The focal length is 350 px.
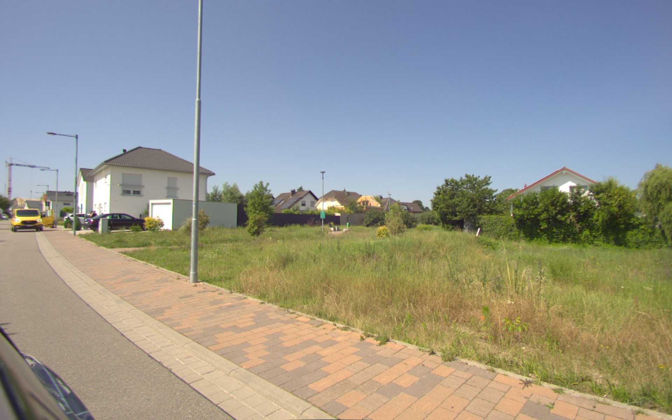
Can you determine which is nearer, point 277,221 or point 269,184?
point 269,184

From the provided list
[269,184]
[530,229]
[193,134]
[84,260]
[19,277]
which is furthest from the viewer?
[530,229]

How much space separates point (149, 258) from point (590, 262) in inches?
901

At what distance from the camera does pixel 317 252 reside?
38.5 ft

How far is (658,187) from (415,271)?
1119 inches

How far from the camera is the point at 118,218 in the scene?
87.1 feet

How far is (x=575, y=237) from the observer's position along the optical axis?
106ft

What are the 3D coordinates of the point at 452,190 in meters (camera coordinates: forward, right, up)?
(39.61, 13.85, 2.04)

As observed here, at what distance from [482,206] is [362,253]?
2996 centimetres

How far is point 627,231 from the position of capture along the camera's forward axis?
3047 centimetres

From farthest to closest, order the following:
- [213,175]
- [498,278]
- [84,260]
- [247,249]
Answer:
[213,175] > [247,249] > [498,278] > [84,260]

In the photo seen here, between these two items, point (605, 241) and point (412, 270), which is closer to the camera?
point (412, 270)

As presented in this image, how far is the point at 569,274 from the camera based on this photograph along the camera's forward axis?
52.1 feet

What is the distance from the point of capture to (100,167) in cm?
3241

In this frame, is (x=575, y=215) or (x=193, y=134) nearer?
(x=193, y=134)

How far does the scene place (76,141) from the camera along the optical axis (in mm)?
22938

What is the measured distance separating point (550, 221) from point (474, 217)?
702 centimetres

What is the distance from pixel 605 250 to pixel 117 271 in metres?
35.5

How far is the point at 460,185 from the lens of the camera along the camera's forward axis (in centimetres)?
3942

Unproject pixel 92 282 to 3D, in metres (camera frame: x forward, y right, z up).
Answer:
(7.39, -5.03, -1.52)

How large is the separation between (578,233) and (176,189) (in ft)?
128

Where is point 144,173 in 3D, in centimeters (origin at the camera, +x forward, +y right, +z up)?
(3371, -1794, 333)

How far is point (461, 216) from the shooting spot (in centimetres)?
3707
